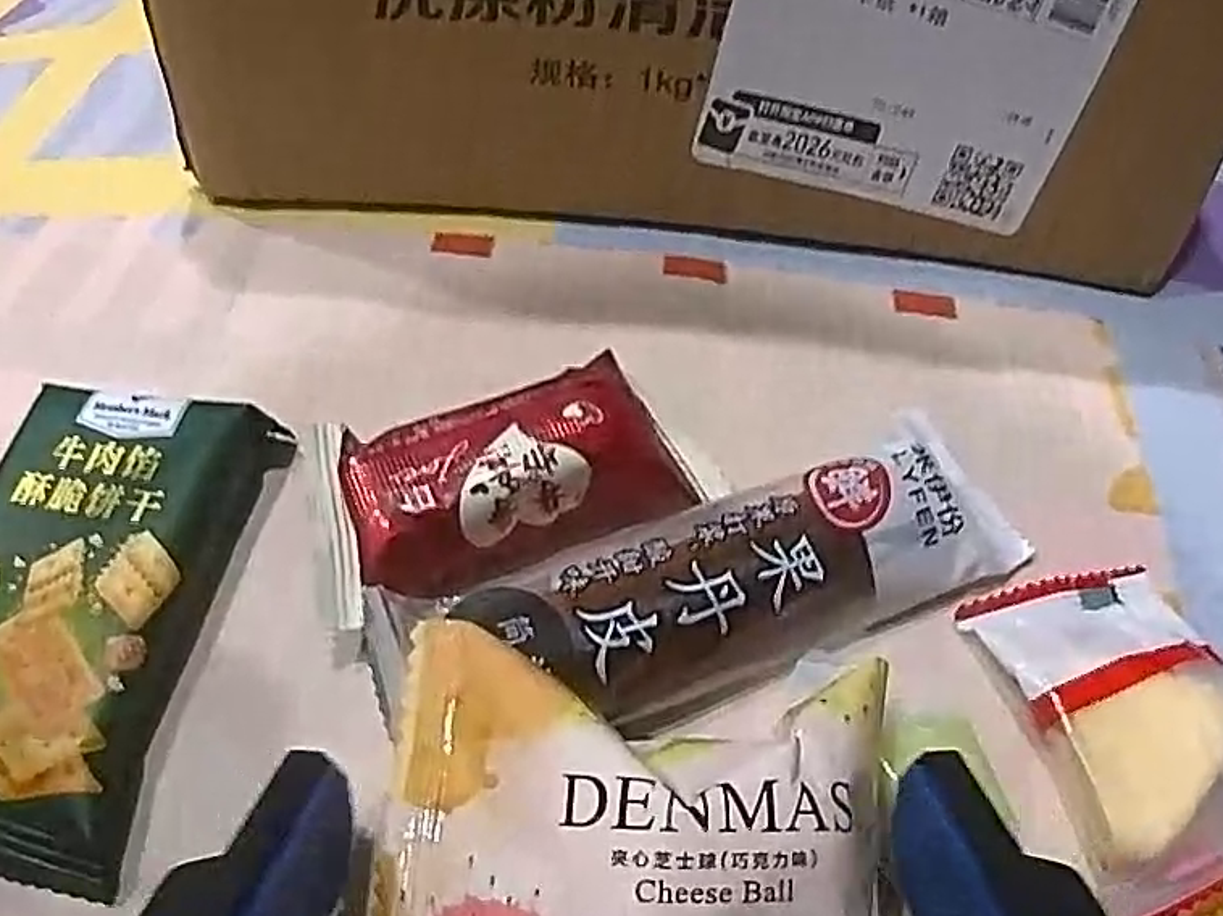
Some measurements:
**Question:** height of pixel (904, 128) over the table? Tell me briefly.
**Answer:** Pixel (904, 128) is 0.036m above the table.

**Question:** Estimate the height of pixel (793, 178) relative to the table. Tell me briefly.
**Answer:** Measured up from the table, pixel (793, 178) is at 0.020m.

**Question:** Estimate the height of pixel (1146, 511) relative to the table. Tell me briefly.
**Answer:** Pixel (1146, 511) is 0.000m above the table.

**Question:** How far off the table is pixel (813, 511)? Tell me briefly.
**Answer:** Relative to the table, the height of pixel (813, 511) is 0.018m.

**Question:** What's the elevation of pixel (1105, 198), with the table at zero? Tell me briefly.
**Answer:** Pixel (1105, 198) is 0.028m above the table.

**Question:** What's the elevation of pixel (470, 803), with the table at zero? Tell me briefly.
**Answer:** Measured up from the table, pixel (470, 803) is at 0.021m.

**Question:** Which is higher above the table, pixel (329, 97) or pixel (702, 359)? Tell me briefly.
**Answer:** The one that's higher is pixel (329, 97).

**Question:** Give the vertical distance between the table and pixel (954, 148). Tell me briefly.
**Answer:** Measured up from the table, pixel (954, 148) is at 0.033m.

